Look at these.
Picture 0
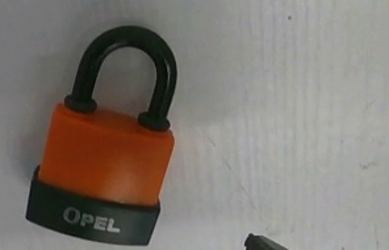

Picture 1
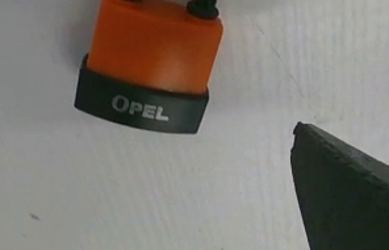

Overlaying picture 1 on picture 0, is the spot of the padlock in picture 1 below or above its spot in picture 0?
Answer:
above
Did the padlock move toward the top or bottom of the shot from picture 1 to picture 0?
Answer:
bottom
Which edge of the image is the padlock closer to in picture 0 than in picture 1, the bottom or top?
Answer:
bottom
